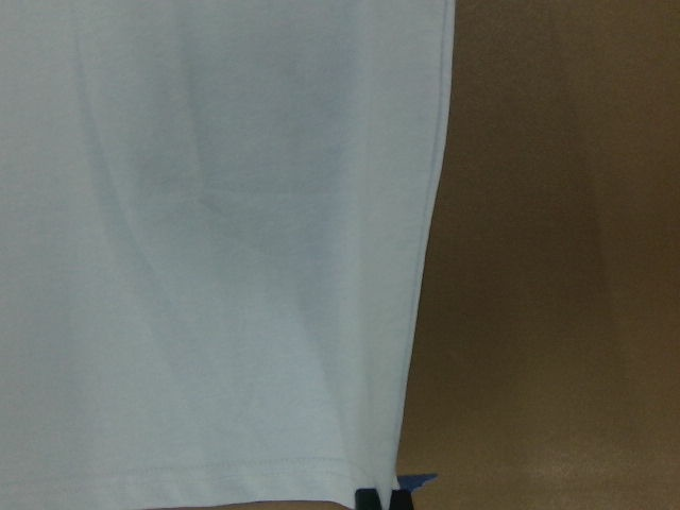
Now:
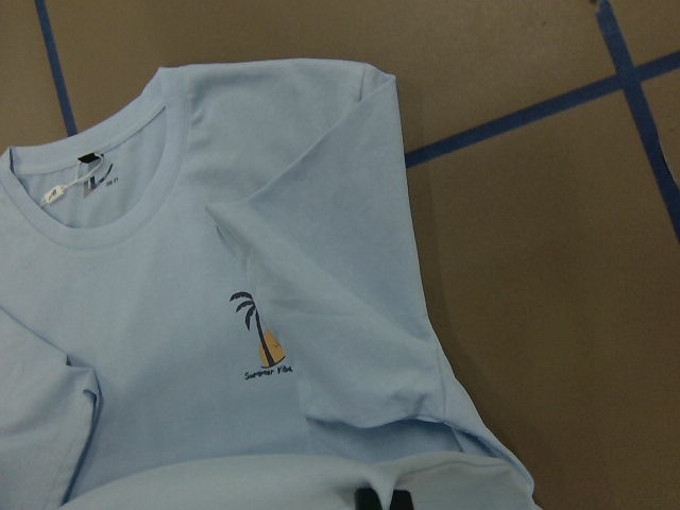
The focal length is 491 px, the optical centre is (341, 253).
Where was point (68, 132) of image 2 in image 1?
out of view
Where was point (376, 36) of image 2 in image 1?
out of view
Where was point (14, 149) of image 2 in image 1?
out of view
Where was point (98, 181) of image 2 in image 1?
out of view
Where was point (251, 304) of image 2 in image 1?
out of view
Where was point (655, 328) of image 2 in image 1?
out of view
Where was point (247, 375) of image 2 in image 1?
out of view
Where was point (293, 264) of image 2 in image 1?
out of view
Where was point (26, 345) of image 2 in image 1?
out of view
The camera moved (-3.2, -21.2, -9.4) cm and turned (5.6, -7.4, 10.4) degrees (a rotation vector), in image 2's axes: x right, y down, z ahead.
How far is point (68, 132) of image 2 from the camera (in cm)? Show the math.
Same point in image 1: out of view, so can't triangulate
Depth: about 40.9 cm
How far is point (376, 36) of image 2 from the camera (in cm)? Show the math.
Same point in image 1: out of view, so can't triangulate
Depth: about 33.9 cm
